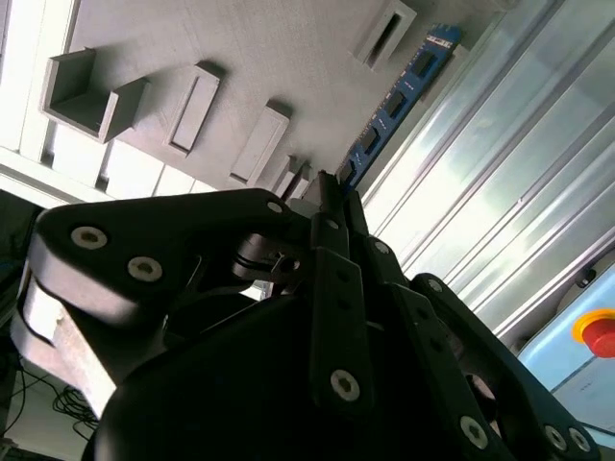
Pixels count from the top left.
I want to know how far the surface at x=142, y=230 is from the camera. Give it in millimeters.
about 80mm
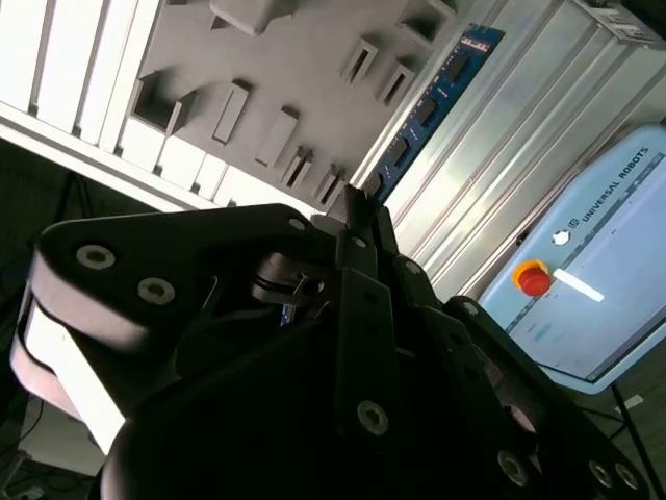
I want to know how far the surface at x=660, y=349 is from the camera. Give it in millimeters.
about 1639mm
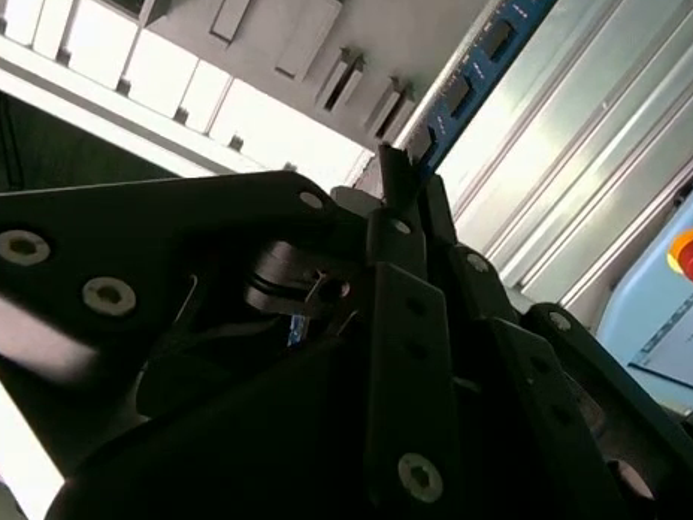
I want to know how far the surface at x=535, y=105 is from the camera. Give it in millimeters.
about 374mm
